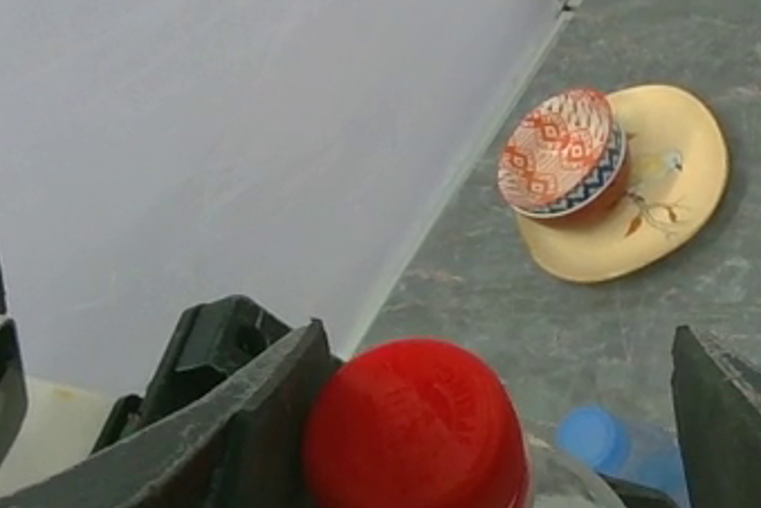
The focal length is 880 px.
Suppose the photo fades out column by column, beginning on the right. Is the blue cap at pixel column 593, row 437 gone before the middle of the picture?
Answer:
yes
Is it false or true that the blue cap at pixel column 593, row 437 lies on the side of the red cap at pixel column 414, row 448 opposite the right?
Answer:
false
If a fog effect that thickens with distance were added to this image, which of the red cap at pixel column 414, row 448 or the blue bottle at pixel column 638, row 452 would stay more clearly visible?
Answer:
the red cap
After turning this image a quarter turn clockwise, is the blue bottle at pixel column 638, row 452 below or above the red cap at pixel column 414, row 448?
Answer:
below
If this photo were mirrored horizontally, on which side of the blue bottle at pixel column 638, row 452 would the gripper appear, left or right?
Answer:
right
